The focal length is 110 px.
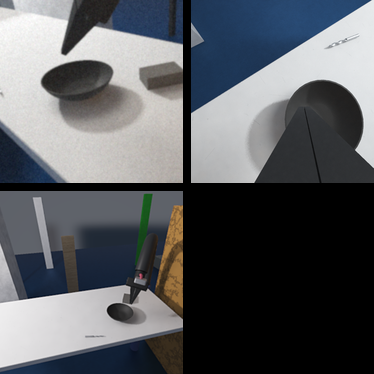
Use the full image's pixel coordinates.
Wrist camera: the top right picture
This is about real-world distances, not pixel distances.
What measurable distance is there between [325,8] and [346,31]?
4.256ft

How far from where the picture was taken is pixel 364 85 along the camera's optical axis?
26.5cm

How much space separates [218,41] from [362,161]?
1.358 meters

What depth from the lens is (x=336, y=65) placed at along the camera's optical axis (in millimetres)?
273

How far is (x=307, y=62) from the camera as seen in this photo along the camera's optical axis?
0.893 ft

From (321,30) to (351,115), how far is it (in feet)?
4.079

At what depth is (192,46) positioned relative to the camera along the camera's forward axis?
1097mm

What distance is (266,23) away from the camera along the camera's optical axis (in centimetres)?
118.6

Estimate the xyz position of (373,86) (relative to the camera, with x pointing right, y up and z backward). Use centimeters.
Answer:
(23.4, 1.4, -26.5)

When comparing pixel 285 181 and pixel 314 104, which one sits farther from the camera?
pixel 314 104

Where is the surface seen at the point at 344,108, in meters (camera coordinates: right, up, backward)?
(0.138, -0.037, -0.235)

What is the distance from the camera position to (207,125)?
0.239 m

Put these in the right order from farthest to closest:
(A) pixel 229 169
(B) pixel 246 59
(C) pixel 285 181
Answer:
(B) pixel 246 59 → (A) pixel 229 169 → (C) pixel 285 181

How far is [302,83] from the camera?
0.261 metres

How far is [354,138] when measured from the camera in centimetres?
20.8

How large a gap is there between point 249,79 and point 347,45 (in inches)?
10.61
